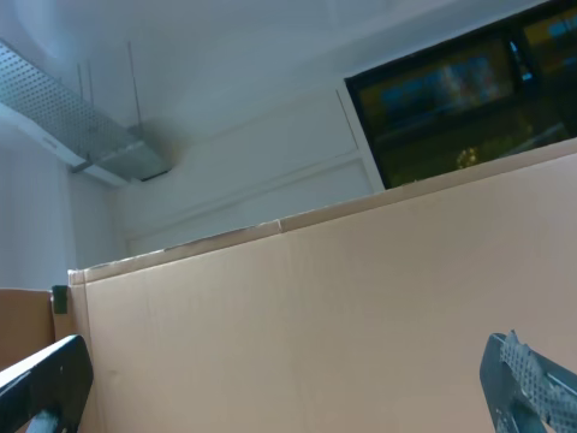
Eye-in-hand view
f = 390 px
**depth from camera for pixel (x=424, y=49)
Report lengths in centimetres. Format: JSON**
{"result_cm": 270}

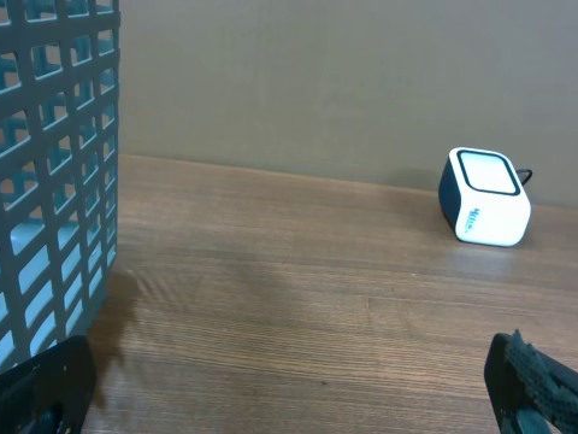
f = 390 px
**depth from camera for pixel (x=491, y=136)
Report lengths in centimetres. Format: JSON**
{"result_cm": 60}

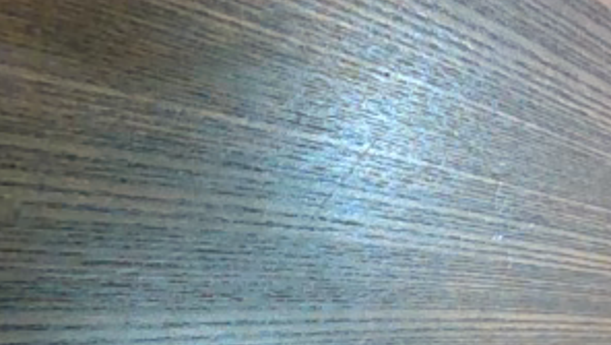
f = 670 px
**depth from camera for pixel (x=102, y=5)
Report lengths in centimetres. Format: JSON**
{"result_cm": 9}

